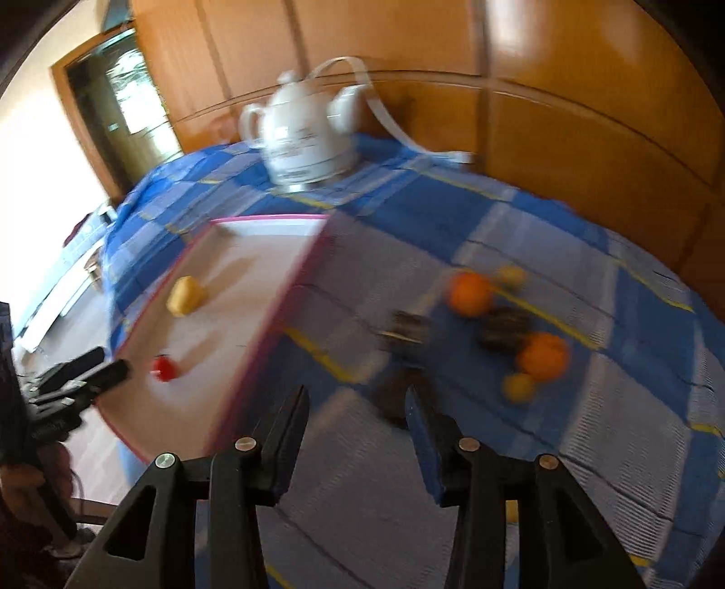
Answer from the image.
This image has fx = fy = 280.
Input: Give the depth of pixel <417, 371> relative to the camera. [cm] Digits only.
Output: 19.1
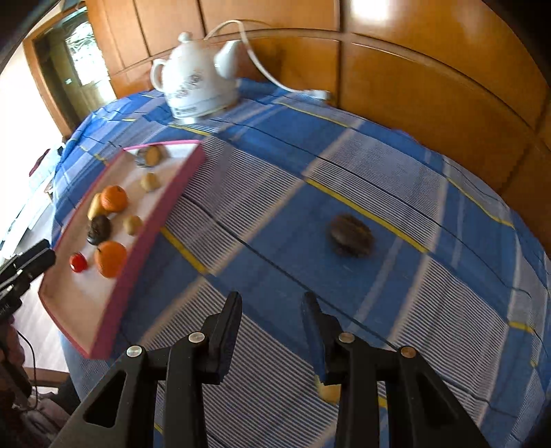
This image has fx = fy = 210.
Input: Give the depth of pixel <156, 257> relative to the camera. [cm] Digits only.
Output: 20.4
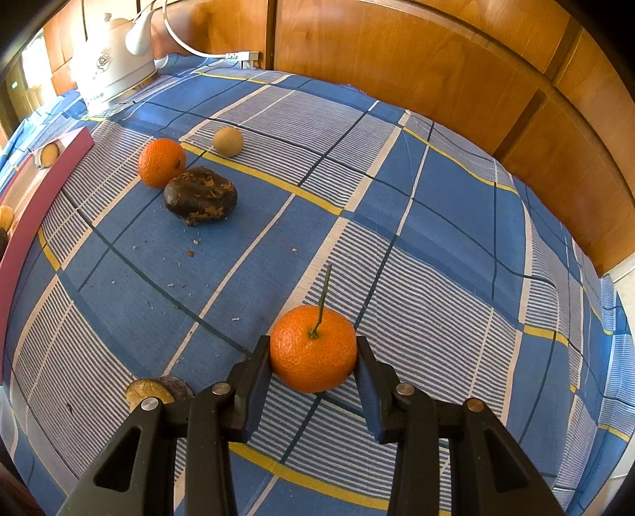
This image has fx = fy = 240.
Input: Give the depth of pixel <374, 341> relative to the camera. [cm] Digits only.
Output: 13.1
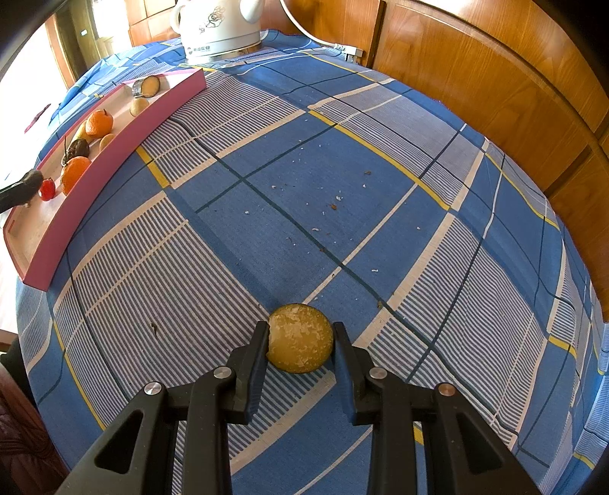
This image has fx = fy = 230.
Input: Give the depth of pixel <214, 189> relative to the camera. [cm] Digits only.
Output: 15.8
